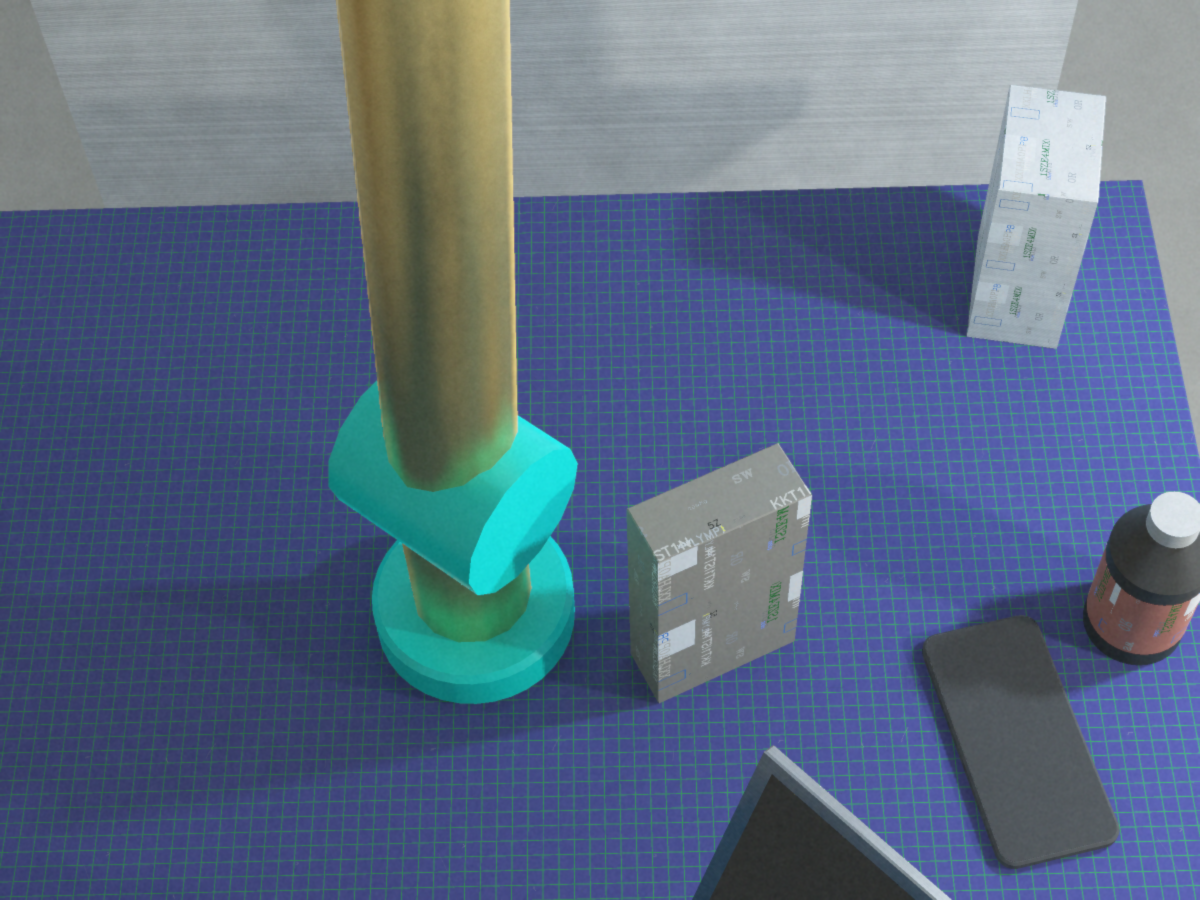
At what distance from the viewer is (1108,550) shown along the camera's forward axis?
3.905ft

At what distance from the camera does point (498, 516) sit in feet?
3.547

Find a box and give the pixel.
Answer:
(1036, 215)

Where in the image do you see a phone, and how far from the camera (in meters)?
(1019, 742), 1.211 meters

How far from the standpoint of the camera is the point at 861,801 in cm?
120.2

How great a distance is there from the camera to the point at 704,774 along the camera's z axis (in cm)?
121.4

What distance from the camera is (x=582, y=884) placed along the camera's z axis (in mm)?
1178

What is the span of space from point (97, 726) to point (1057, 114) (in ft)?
2.338

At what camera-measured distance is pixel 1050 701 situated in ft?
4.018

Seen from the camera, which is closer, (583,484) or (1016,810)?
(1016,810)

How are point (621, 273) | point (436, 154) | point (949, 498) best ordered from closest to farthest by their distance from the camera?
1. point (436, 154)
2. point (949, 498)
3. point (621, 273)

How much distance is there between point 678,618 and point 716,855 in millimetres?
156

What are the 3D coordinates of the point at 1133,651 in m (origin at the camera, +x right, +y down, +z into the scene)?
(0.325, 0.123, 1.231)

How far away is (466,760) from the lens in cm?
122.3

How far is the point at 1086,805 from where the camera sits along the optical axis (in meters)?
1.188

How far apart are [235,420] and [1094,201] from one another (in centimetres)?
57.8

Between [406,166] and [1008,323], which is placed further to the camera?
[1008,323]

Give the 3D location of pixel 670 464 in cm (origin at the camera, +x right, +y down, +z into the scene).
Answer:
(4.7, 1.0, 133.3)

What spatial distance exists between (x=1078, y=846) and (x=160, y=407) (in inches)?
26.03
